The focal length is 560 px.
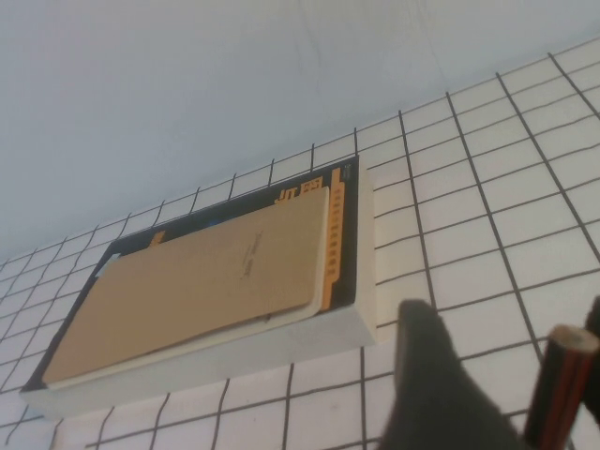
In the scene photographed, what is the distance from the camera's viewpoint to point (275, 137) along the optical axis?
612mm

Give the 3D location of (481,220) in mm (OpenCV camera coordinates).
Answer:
(130, -7, 393)

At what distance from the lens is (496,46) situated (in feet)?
1.758

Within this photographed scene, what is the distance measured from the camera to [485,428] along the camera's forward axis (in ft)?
0.238

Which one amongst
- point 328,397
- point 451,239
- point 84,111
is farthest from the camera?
point 84,111

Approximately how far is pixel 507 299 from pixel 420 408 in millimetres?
274

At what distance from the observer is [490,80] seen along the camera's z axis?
1.789ft

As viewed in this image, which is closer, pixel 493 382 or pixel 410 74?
pixel 493 382

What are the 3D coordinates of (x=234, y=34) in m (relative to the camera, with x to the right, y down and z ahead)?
(-0.055, -0.189, 0.545)

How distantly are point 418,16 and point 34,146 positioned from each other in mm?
434

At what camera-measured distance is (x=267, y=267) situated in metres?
0.384

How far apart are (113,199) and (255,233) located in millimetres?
311

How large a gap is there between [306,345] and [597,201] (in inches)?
8.01

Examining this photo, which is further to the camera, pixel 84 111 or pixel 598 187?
pixel 84 111

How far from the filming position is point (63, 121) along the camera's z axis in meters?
0.618

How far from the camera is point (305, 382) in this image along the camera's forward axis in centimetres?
34.9

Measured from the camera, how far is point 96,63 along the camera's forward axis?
1.883 ft

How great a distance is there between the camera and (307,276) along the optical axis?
358mm

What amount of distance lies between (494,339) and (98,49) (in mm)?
461

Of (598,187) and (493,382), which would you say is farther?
(598,187)

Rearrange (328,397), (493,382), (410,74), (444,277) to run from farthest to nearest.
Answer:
1. (410,74)
2. (444,277)
3. (328,397)
4. (493,382)

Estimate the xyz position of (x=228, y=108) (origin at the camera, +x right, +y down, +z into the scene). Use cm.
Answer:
(-6.7, -12.9, 59.4)

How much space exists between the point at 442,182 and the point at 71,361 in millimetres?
309
